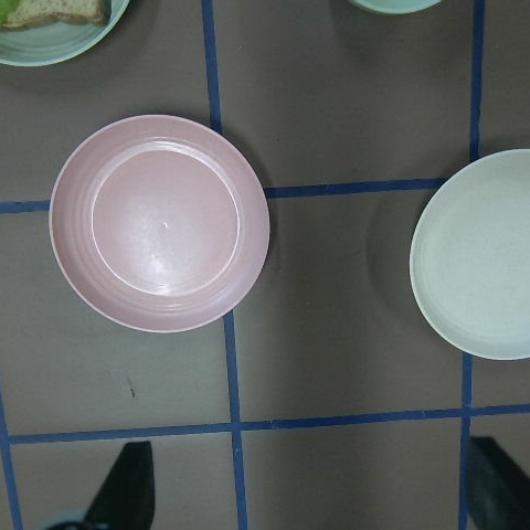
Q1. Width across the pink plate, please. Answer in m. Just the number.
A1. 0.205

